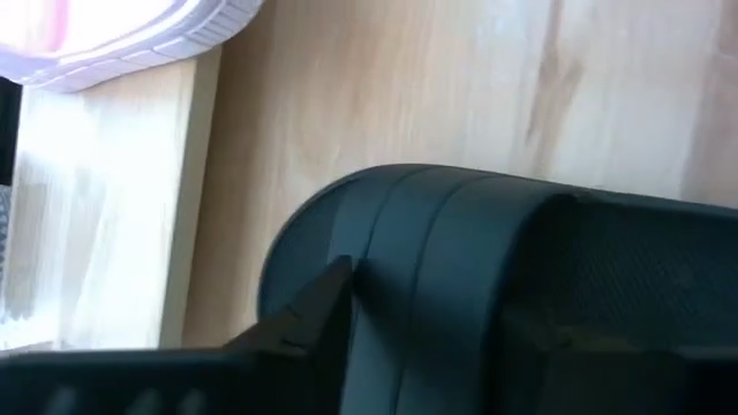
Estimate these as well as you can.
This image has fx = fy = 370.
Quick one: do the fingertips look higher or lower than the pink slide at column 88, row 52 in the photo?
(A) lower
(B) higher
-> A
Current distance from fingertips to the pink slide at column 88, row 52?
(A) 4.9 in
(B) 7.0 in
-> B
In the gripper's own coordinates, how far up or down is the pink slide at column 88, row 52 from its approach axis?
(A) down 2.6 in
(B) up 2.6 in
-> B
